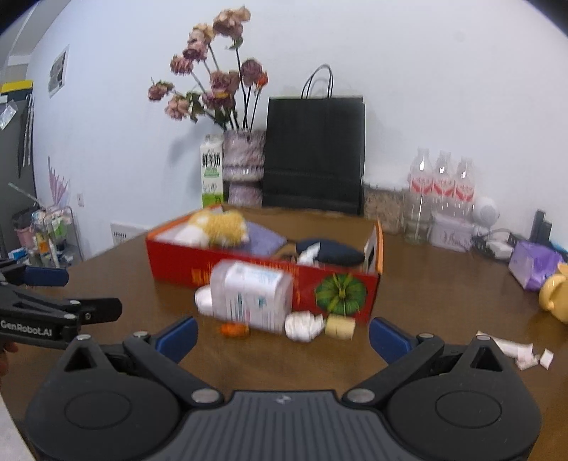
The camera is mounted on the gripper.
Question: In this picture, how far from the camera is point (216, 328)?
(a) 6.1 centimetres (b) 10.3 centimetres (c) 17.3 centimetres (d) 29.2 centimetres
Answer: (d)

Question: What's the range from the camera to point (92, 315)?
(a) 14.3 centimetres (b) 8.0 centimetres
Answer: (a)

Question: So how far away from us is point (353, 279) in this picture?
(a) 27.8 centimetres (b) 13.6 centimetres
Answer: (a)

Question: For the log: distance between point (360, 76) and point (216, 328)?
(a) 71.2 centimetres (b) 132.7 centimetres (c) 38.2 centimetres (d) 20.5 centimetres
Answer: (a)

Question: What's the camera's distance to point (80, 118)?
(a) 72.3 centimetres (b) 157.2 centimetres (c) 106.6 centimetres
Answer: (c)

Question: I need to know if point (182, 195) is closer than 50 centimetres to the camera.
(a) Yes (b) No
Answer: (b)

